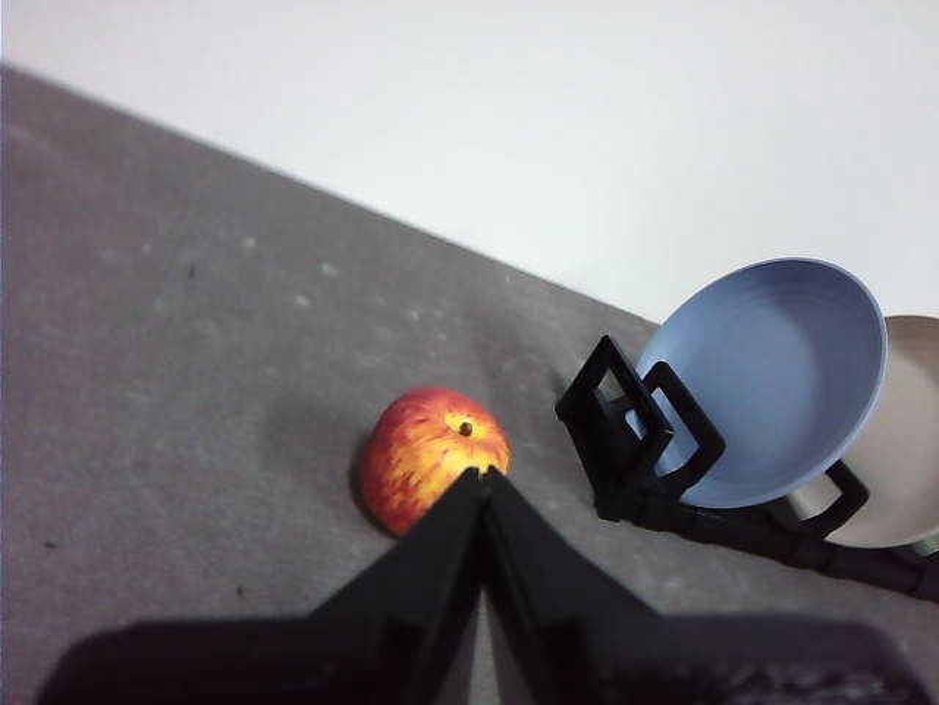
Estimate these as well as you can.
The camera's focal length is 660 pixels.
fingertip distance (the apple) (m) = 0.196
